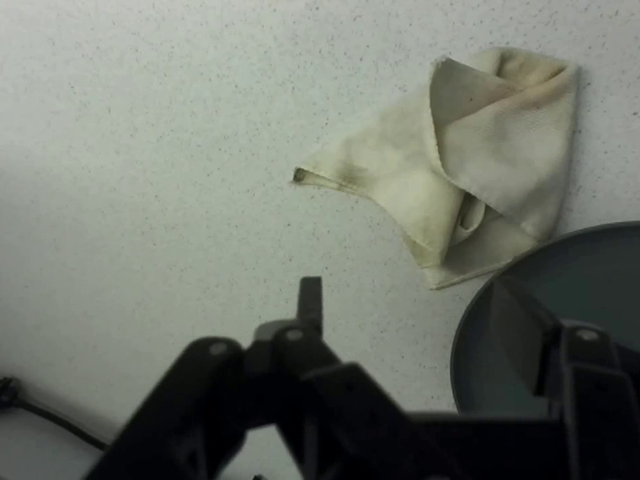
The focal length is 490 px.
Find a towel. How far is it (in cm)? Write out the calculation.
Pixel: (459, 159)
Opposite edges: (411, 93), (528, 249)
Apparent span = sqrt((528 - 411)**2 + (249 - 93)**2) = 195 px
Real span ~ 14.7 cm
Depth = focal length * real span / apparent span = 490 * 14.7 / 195 = 36.9 cm
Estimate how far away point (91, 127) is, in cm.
49.2
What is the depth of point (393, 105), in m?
0.371
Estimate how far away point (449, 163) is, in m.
0.361
